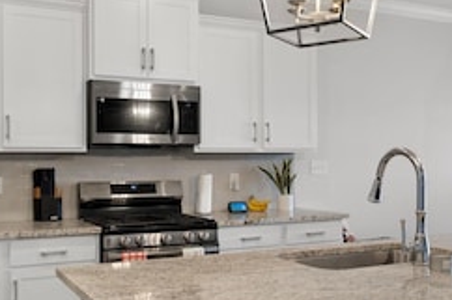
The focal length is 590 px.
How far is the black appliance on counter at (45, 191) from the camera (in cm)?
378.1
